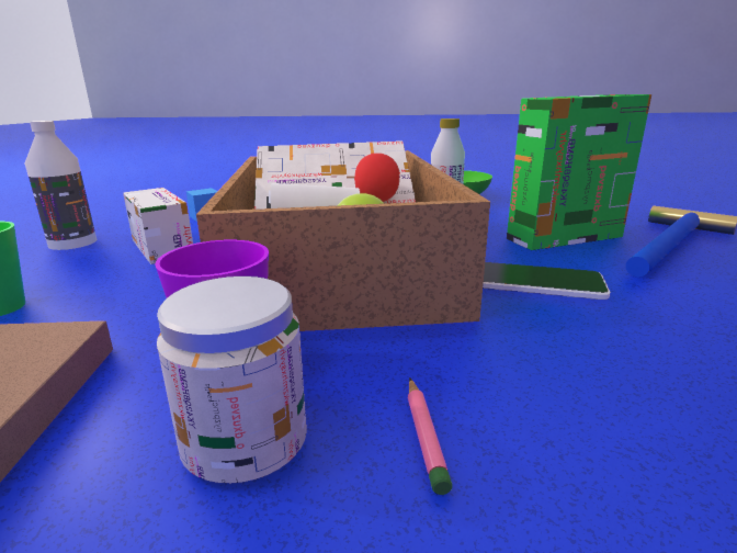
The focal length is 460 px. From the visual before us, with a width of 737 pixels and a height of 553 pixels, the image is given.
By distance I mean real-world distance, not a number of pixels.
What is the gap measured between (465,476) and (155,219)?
1.693ft

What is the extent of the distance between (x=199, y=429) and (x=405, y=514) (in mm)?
123

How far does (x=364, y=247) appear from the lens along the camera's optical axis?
42.5 centimetres

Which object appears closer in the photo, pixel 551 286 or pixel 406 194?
pixel 551 286

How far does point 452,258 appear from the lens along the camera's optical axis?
439 mm

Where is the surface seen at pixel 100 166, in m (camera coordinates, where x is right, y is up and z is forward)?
(-0.906, 0.374, 1.519)

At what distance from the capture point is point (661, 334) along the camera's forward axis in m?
0.443

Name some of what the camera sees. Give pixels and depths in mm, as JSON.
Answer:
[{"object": "box", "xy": [575, 168], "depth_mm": 640}, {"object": "bottle", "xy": [58, 190], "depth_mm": 662}, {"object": "marker", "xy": [429, 442], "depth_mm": 292}, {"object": "hammer", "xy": [676, 234], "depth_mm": 649}]

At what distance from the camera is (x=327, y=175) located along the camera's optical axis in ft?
2.038

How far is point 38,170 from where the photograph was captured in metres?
0.646

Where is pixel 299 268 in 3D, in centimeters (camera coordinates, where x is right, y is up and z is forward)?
(-6.3, 0.8, 42.5)

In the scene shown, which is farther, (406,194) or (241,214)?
(406,194)

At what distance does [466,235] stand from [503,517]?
0.244 meters

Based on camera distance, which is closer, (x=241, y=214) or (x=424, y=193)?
(x=241, y=214)

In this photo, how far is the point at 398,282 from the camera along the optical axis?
1.448 feet

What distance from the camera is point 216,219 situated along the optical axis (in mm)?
399

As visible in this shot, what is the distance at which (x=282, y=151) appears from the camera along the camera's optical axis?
2.107 feet

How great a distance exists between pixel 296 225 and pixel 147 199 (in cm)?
35.8
